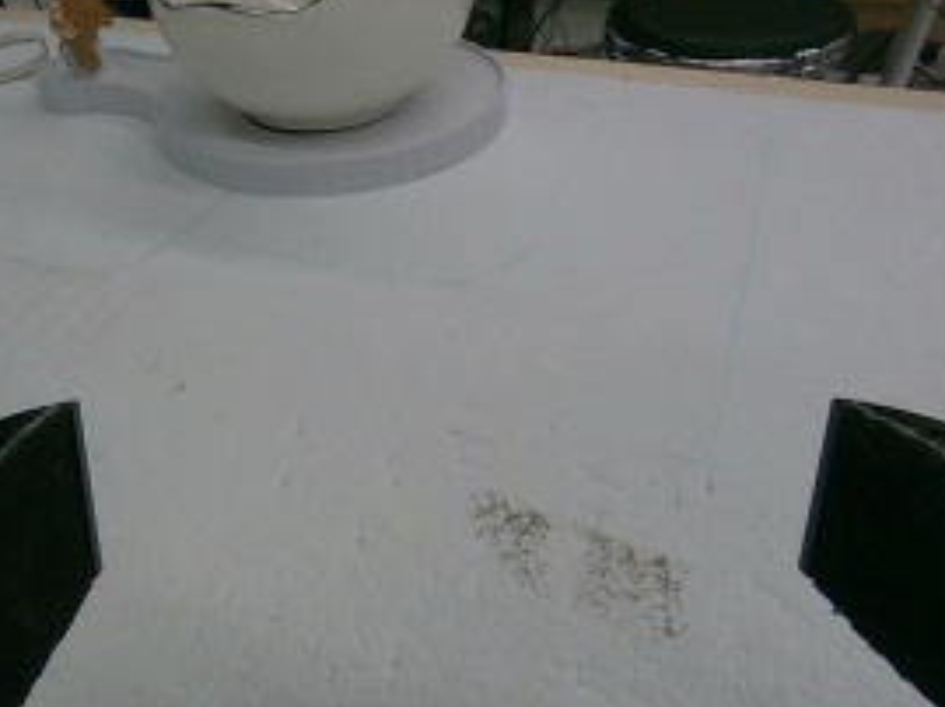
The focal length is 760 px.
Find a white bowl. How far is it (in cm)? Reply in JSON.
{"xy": [313, 54], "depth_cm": 28.1}
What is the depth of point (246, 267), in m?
0.275
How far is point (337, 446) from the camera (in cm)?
20.7
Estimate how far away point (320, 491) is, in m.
0.195
